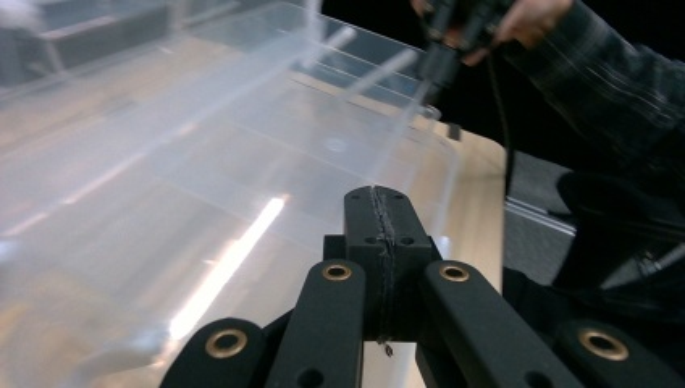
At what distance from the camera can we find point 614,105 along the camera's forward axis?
1.150 ft

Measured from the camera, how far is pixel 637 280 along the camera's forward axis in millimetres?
427

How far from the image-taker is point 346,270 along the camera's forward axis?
74mm

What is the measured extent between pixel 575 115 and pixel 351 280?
40.7cm

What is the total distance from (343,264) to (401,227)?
0.022 meters

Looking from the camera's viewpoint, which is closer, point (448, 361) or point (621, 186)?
point (448, 361)

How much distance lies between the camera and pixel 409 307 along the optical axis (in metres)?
0.082

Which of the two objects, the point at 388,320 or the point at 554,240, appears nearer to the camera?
the point at 388,320

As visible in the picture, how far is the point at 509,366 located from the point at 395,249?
0.036 m

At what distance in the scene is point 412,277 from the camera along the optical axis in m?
0.081

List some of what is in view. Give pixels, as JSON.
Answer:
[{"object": "lid", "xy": [201, 162]}]

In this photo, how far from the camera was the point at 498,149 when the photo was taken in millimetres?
545

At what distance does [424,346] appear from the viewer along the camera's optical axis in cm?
7.7

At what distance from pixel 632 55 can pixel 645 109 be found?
5.4 centimetres

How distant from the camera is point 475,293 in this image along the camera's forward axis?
0.217 feet

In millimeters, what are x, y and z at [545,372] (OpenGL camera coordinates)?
(28, -25, -48)

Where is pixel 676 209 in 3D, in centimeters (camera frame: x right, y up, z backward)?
(44.0, -2.1, -45.6)

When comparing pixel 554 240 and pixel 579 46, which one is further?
pixel 554 240
